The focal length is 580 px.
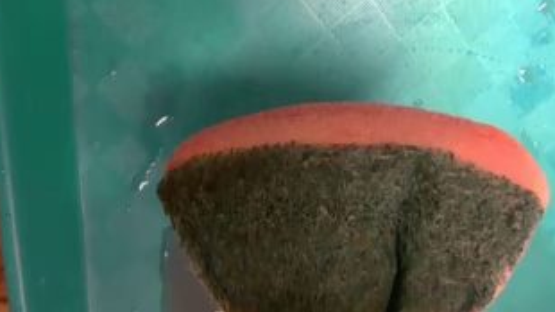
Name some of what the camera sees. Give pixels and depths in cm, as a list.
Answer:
- sponge [355,242]: 8.2 cm

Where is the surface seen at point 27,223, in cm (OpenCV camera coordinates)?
(-5.7, 1.6, 14.1)

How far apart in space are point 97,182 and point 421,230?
94mm

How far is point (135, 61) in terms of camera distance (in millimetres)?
141

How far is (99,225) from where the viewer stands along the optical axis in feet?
0.508

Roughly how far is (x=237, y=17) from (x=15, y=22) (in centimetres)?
4.6

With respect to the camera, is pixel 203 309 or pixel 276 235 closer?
pixel 276 235

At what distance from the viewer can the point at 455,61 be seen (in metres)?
0.144

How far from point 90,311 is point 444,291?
0.113m

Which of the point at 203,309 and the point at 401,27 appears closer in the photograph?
the point at 401,27

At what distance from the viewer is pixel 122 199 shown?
0.501ft

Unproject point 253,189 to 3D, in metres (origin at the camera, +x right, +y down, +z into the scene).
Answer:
(-0.003, 0.005, 0.087)

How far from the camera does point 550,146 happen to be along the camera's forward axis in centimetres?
15.3

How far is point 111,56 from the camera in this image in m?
0.140

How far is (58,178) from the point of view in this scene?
0.145m

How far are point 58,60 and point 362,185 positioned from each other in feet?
0.280

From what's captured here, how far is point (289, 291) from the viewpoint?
0.084m

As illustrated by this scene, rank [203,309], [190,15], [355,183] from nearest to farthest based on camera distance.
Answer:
[355,183] → [190,15] → [203,309]
